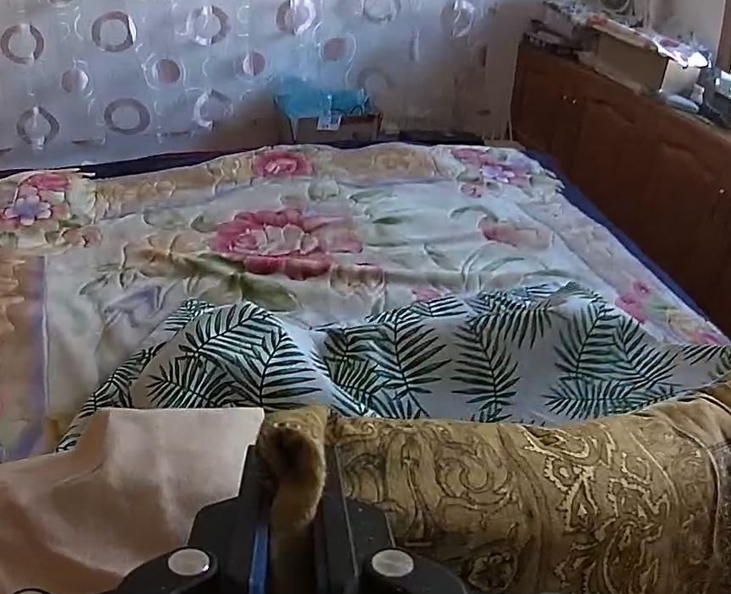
depth at the beige cloth at <69, 512>: 136 millimetres
the point at <345, 103> vs the point at <186, 386> farther: the point at <345, 103>
the palm-leaf sheet at <390, 351> camera range: 555 millimetres
nearest pick (the floral blanket at <306, 225>, the point at <502, 581>): the point at <502, 581>
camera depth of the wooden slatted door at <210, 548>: wooden slatted door not visible
